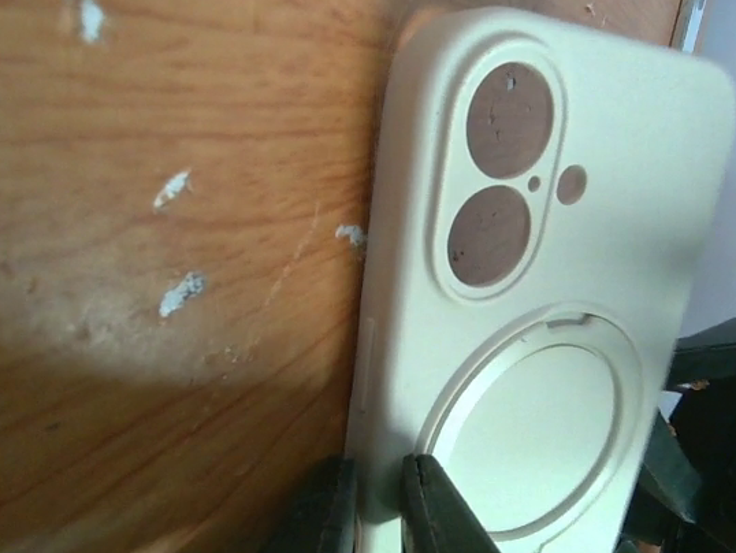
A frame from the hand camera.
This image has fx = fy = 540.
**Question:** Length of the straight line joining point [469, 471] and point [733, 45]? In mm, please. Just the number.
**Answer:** 609

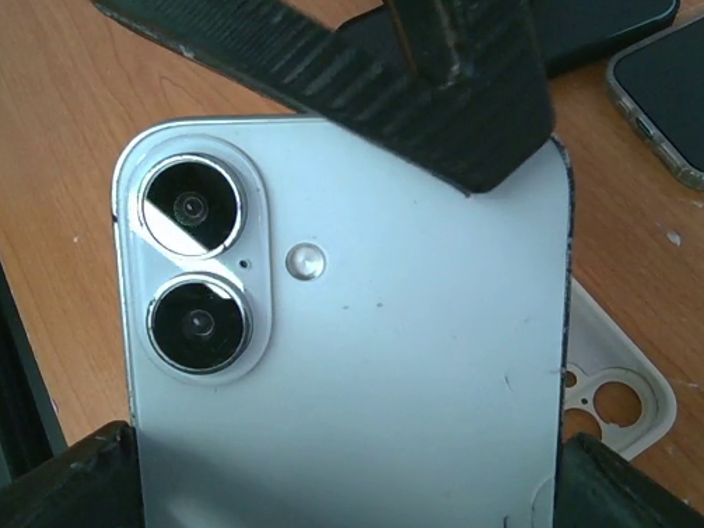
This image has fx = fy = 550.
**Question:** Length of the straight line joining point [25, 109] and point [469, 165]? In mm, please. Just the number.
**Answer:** 324

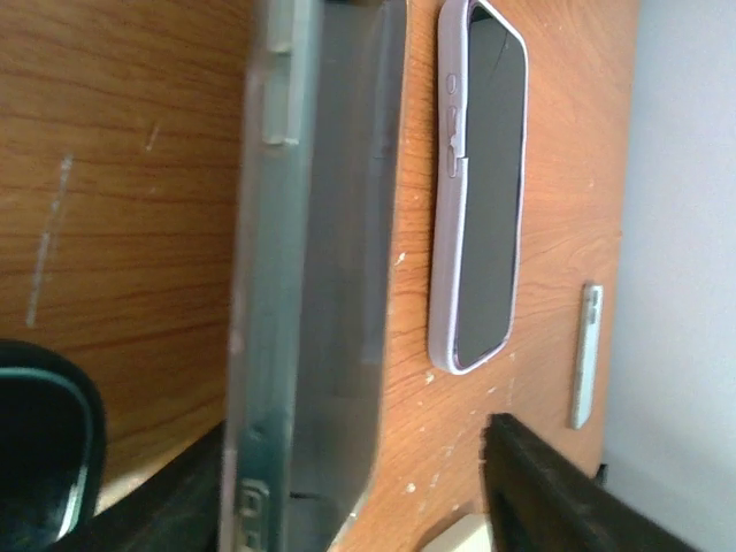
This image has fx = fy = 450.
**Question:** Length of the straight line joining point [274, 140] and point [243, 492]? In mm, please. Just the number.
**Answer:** 54

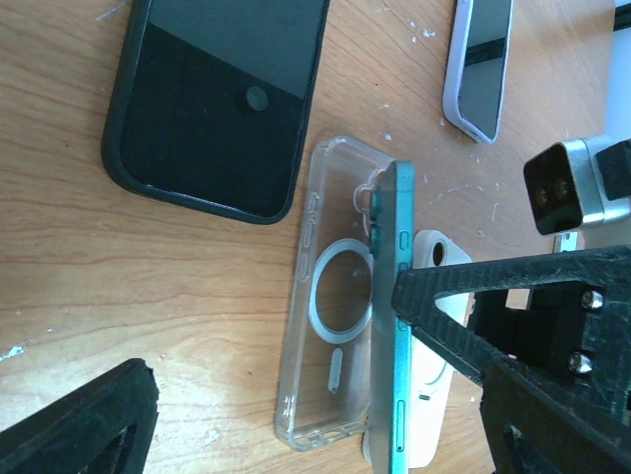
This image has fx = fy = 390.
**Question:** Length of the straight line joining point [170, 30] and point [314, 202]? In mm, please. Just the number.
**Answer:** 96

